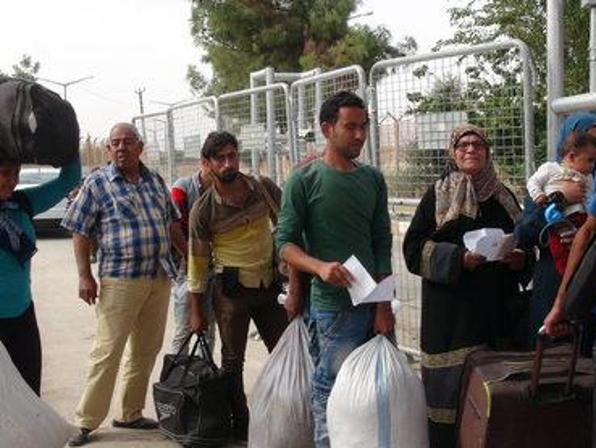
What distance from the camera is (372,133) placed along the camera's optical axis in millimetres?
5973

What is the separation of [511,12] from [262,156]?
14.1m

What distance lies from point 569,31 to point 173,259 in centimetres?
1347

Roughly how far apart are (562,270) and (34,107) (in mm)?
2299

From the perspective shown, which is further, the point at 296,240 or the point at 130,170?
the point at 130,170

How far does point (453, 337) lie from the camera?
3.87 metres

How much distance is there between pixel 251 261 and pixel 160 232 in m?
0.59

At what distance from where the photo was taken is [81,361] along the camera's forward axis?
24.1 ft

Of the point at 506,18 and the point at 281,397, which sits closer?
the point at 281,397

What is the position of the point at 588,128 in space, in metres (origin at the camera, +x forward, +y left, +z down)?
(3.96, -1.27, -0.42)

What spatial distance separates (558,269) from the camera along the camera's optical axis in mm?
3680

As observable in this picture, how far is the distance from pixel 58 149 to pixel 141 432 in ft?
6.81

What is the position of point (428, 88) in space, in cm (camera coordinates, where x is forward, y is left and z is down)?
(540, -78, -81)

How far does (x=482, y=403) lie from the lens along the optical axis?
3.46 m

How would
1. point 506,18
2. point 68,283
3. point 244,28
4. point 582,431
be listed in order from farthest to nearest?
1. point 244,28
2. point 506,18
3. point 68,283
4. point 582,431

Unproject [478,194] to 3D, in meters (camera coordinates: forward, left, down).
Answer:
(3.89, -0.78, -0.12)

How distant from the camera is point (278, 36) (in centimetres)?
2798

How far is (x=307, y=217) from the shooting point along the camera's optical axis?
153 inches

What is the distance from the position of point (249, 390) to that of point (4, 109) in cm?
298

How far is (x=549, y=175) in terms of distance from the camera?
3.84 meters

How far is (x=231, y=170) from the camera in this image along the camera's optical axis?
189 inches

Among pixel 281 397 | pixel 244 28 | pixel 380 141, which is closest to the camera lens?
pixel 281 397
